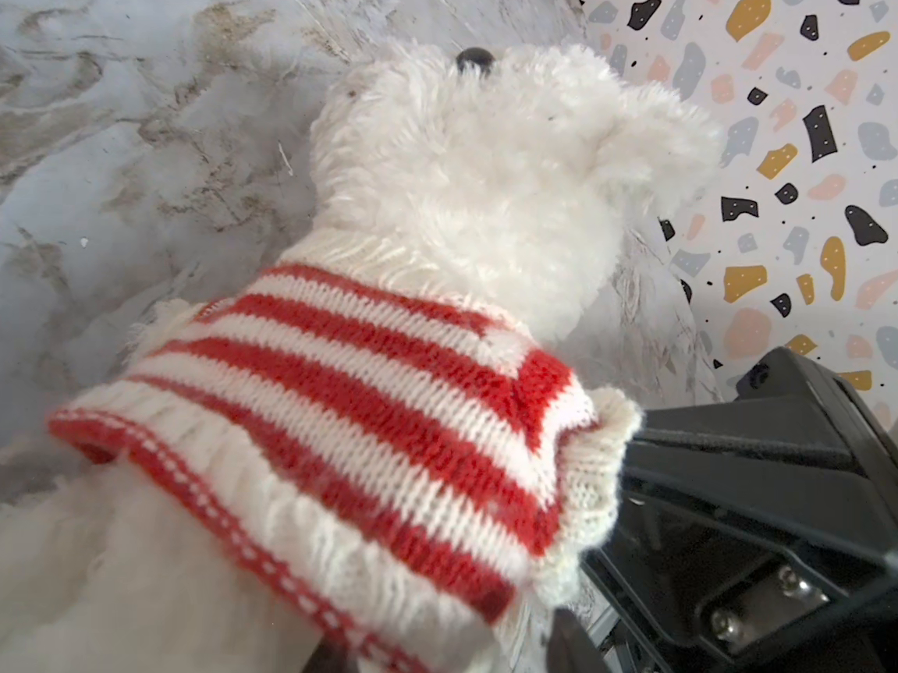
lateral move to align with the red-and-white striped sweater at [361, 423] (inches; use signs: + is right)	-0.6
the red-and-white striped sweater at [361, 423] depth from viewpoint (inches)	3.8
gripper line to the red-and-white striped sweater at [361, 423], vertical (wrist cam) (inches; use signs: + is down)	-1.3
